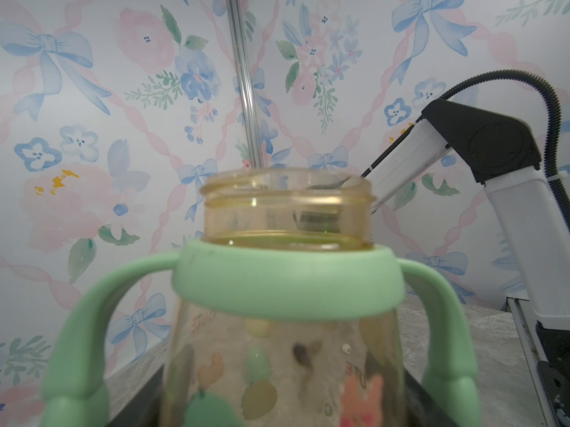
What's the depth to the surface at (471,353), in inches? approximately 2.7 inches
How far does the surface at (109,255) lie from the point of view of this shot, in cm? approximately 53.9 centimeters
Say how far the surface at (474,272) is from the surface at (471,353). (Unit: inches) approximately 26.1 inches
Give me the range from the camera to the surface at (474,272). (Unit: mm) approximately 585 millimeters
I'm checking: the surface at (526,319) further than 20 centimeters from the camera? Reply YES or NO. YES
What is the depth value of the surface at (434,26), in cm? approximately 52.0 centimeters
